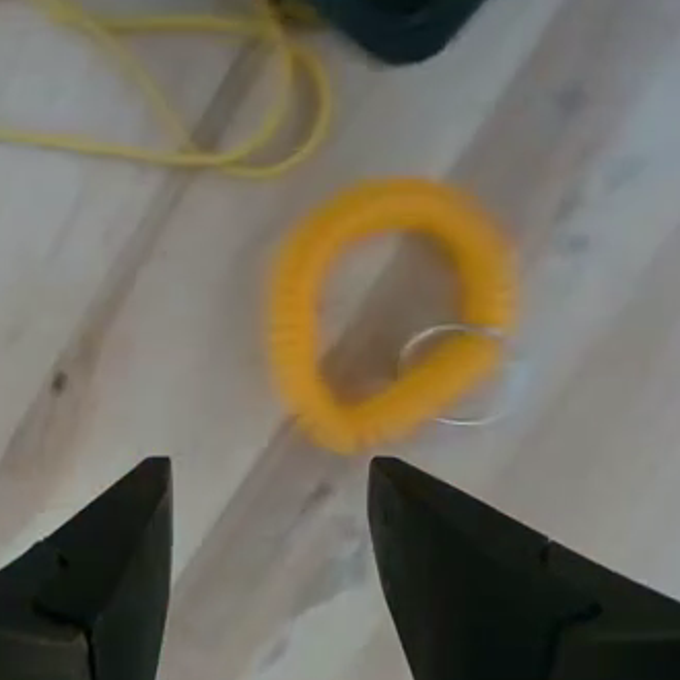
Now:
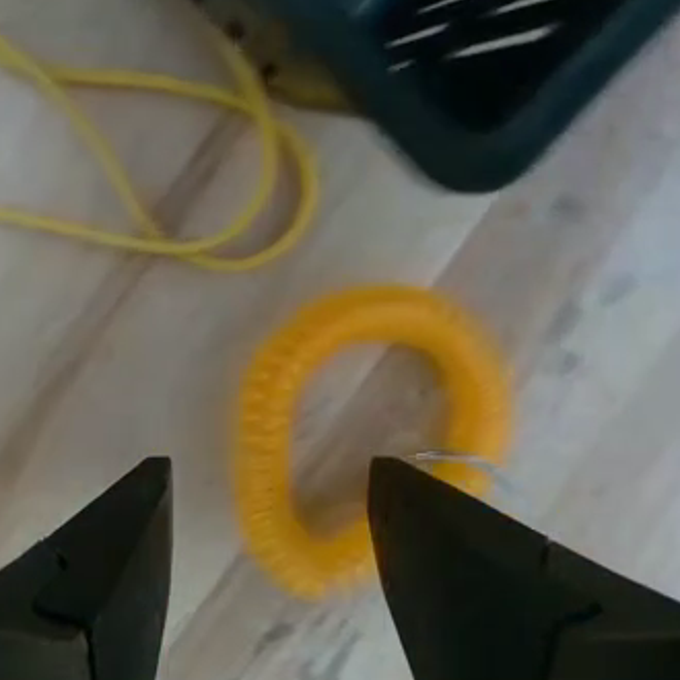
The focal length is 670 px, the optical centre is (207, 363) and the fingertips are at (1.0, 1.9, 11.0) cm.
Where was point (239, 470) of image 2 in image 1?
[276, 346]
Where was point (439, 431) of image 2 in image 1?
[457, 306]
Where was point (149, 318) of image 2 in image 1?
[195, 222]
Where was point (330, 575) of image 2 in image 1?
[362, 435]
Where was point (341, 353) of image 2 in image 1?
[362, 240]
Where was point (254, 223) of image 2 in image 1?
[278, 133]
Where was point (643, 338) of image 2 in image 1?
[649, 218]
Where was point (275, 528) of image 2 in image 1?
[310, 394]
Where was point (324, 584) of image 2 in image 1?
[357, 442]
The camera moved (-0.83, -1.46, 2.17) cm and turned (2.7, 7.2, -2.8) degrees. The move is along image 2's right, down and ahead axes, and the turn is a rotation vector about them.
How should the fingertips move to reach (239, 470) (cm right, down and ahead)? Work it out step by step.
Match in image 1: (276, 346)
Lens distortion: small
With the camera's turn undone = (276, 346) rotated by (-2.7, -7.2, 2.8) degrees = (192, 379)
Shift in y = 379 − 470 = -91 px
Pixels from centre = 379 − 363 = 16 px
Depth = (focal length × move down − pixels from centre × move ahead) / shift = (670 × (-1.46) − 16 × 2.17) / (-91) = (-978.2 − 34.72) / (-91) = -1012.92 / (-91) = 11.1 cm
Right of the camera = (x − centre x) × depth / focal length = (239 − 207) × 11.1 / 670 = 0.5 cm
Down from the camera = (y − centre y) × depth / focal length = (470 − 363) × 11.1 / 670 = 1.8 cm
From the fingertips = (right, down, depth) − fingertips = (0.5, 1.8, 11.1) − (1.0, 1.9, 11.0) = (-0.5, -0.1, 0.1) cm
If I closed now, would that point be between the fingertips? yes
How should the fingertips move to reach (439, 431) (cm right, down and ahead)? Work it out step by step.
Match in image 1: (457, 306)
Lens distortion: small
With the camera's turn undone = (457, 306) rotated by (-2.7, -7.2, 2.8) degrees = (366, 349)
Shift in y = 349 − 431 = -82 px
Pixels from centre = 349 − 363 = -14 px
Depth = (focal length × move down − pixels from centre × move ahead) / shift = (670 × (-1.46) − (-14) × 2.17) / (-82) = (-978.2 − (-30.38)) / (-82) = -947.82 / (-82) = 11.6 cm
Right of the camera = (x − centre x) × depth / focal length = (439 − 207) × 11.6 / 670 = 4.0 cm
Down from the camera = (y − centre y) × depth / focal length = (431 − 363) × 11.6 / 670 = 1.2 cm
From the fingertips = (right, down, depth) − fingertips = (4.0, 1.2, 11.6) − (1.0, 1.9, 11.0) = (3.0, -0.7, 0.6) cm
If I closed now, would that point be between the fingertips? maybe
